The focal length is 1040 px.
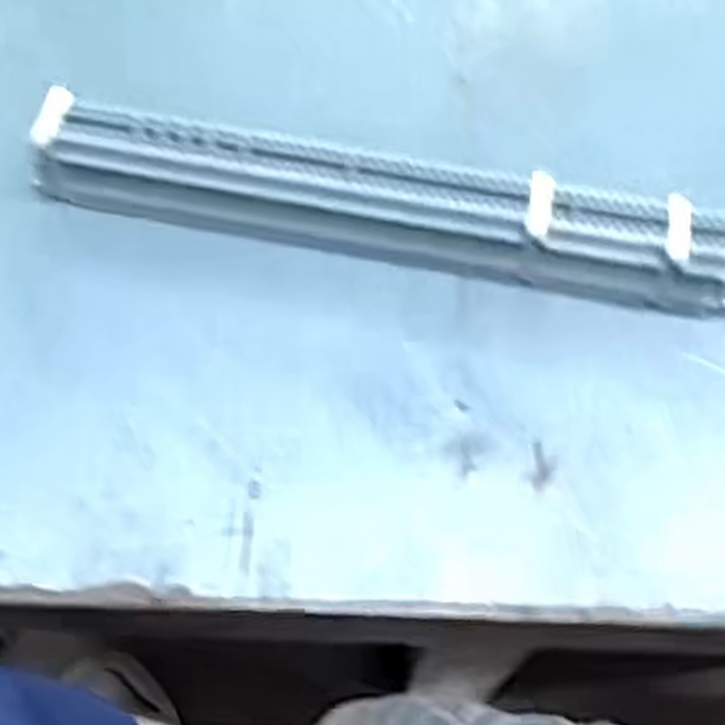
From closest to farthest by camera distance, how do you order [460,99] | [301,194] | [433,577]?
[433,577] < [301,194] < [460,99]

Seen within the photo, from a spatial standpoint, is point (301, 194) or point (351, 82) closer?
point (301, 194)

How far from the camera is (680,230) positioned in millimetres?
539

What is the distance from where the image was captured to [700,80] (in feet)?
2.159

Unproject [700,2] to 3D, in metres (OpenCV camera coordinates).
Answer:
(0.223, -0.237, 0.690)

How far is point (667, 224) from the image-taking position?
54.0 cm

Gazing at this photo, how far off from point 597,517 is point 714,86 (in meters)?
0.307

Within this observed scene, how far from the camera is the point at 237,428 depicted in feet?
1.721

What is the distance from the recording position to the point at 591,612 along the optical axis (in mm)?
489

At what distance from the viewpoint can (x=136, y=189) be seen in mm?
569

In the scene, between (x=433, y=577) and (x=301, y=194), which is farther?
(x=301, y=194)

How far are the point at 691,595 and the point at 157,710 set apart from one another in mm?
499

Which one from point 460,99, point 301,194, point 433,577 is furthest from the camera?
point 460,99

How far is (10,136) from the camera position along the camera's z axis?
2.017 ft

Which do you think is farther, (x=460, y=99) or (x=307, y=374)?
(x=460, y=99)

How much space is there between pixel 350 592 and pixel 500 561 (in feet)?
0.240

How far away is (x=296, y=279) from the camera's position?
1.852 ft

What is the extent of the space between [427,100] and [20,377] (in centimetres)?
29.2

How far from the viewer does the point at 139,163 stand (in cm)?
55.6

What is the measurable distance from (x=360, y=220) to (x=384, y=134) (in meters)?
0.097

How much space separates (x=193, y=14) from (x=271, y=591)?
37.9cm

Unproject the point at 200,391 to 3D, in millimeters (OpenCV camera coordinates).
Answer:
(-82, 15, 534)

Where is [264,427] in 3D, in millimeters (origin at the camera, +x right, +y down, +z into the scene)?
(-49, 33, 526)
